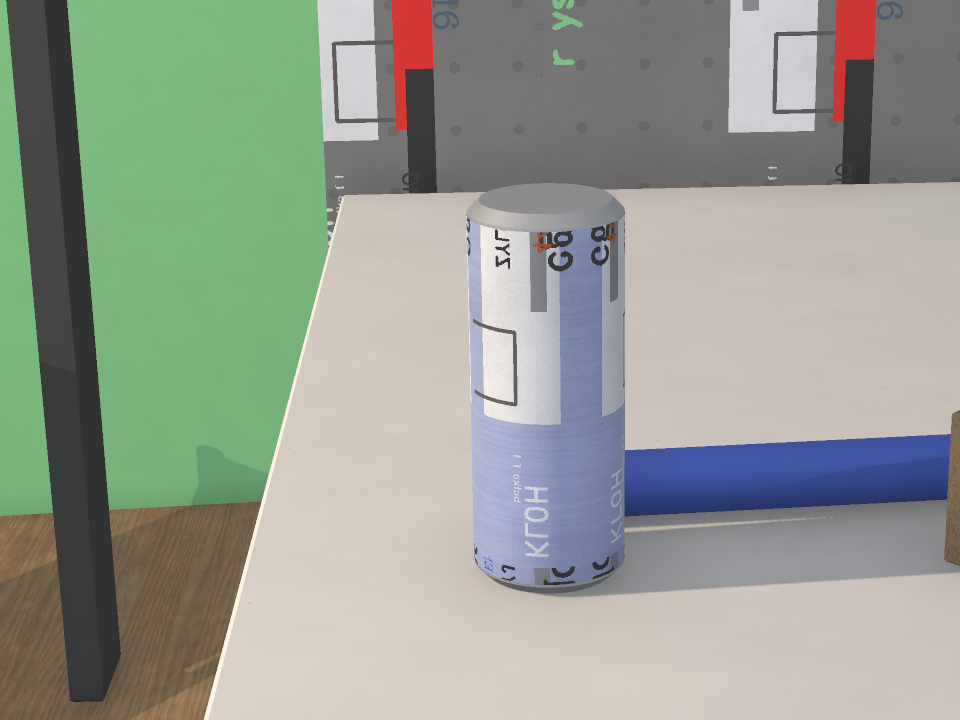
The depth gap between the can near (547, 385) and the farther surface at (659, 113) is 59.3 centimeters.
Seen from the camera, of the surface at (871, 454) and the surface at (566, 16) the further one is the surface at (566, 16).
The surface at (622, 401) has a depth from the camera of 69.4 centimeters.
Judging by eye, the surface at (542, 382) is 67.3 centimeters from the camera.
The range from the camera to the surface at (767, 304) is 103.0 centimeters.
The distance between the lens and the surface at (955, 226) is 117.3 centimeters.
